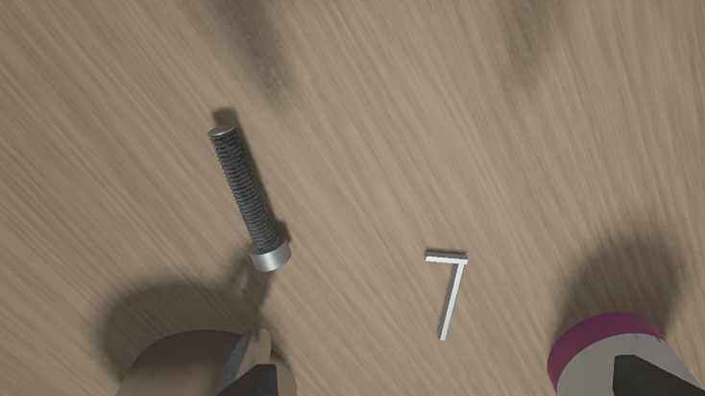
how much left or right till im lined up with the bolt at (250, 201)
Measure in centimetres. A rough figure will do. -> left by 7 cm
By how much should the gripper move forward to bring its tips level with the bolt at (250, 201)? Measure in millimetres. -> 73 mm
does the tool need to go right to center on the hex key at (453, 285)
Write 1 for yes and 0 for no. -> 1
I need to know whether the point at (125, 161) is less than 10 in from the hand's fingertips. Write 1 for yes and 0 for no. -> 1
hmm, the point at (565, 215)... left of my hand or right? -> right
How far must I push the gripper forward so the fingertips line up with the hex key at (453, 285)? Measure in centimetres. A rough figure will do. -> 10 cm
